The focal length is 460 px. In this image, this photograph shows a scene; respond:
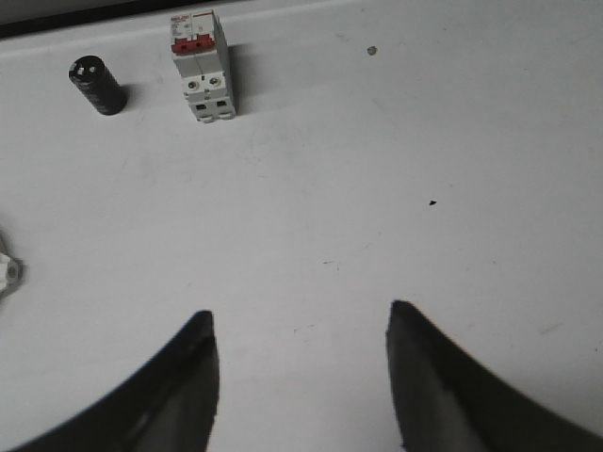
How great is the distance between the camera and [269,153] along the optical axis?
0.398 m

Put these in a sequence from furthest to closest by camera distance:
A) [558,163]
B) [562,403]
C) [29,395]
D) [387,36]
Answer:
[387,36] > [558,163] > [29,395] > [562,403]

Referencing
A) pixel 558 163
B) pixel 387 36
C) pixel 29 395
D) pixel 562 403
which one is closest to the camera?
pixel 562 403

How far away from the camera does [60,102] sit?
43.6 cm

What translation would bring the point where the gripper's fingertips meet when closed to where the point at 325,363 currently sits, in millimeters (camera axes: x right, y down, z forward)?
(16, 73, 212)

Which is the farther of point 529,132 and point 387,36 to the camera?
point 387,36

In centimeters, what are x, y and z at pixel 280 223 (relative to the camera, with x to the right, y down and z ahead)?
(-1.5, 0.7, 37.3)

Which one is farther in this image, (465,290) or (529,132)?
(529,132)

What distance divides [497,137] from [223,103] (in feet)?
0.755

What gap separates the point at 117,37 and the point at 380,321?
367 mm

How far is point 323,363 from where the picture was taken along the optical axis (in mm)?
329

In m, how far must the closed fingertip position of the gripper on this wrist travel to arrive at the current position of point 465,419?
0.053

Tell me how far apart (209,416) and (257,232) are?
27.1cm

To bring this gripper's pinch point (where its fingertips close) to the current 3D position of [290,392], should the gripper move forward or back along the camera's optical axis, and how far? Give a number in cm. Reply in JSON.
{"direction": "forward", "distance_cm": 20.7}

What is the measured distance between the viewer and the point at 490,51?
0.420 metres

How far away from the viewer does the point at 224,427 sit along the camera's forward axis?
1.044 ft

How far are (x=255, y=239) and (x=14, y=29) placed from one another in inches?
13.34

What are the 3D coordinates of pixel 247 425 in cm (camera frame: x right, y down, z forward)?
(-3.5, 14.3, 31.8)

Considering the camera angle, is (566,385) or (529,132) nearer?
(566,385)

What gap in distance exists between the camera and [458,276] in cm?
34.5

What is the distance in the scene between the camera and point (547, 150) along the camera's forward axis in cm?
37.9

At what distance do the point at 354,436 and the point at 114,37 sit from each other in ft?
1.368

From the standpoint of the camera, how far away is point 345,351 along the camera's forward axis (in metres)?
0.331

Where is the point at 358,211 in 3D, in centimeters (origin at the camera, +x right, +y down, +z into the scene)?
(4.8, -0.3, 37.1)

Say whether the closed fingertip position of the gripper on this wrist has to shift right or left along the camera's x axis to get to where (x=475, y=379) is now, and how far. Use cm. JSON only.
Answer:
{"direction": "right", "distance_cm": 2.7}

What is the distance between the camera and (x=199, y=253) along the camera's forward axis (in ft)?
1.211

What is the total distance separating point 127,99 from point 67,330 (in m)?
0.210
